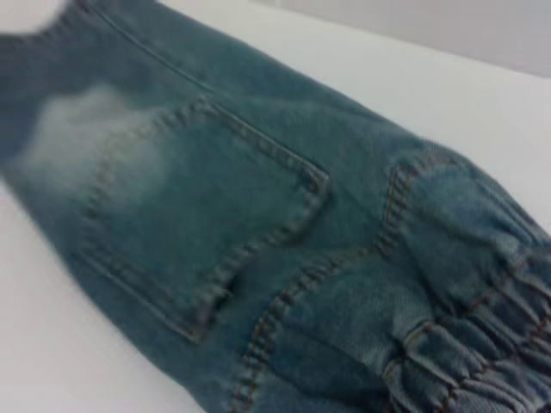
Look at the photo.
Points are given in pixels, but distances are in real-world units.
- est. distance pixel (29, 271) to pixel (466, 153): 275mm
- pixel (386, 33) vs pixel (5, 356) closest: Pixel (5, 356)
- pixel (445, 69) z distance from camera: 366mm
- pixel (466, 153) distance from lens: 316mm
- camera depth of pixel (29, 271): 323mm
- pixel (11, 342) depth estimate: 293mm
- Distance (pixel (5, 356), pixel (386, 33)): 337mm
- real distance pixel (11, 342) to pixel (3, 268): 56mm
